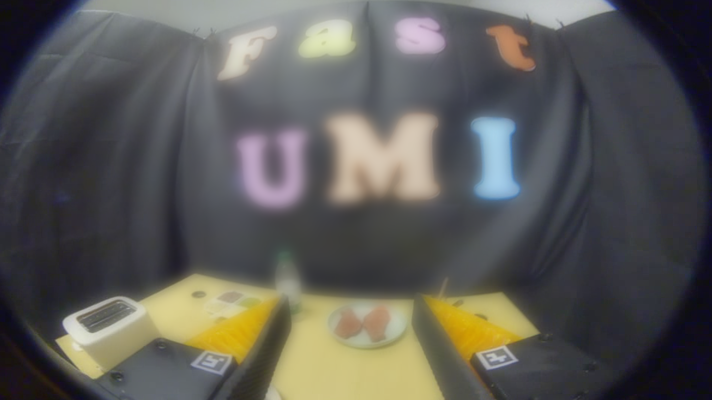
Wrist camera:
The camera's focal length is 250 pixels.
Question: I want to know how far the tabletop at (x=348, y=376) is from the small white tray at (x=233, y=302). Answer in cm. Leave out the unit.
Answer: 42.3

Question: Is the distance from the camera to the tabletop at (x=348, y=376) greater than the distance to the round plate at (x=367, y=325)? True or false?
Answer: False.

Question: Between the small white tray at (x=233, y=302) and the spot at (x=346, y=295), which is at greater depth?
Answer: spot at (x=346, y=295)

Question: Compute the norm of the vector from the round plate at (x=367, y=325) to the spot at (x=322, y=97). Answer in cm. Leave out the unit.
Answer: 80.9

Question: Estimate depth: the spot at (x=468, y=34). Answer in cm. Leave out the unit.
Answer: 65.4

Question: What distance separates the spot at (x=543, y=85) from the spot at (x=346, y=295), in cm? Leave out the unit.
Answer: 118.7

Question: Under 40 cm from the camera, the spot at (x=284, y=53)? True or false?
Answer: False.

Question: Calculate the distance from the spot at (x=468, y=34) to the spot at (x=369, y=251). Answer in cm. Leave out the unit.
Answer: 100.6

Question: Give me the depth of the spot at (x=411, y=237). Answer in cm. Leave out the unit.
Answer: 76.8

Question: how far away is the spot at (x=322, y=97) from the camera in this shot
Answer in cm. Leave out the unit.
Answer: 77.4

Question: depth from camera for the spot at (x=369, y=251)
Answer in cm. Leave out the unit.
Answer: 79.7

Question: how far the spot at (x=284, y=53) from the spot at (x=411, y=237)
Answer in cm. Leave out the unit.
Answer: 93.3

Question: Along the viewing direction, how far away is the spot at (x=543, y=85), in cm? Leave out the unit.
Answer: 62.3

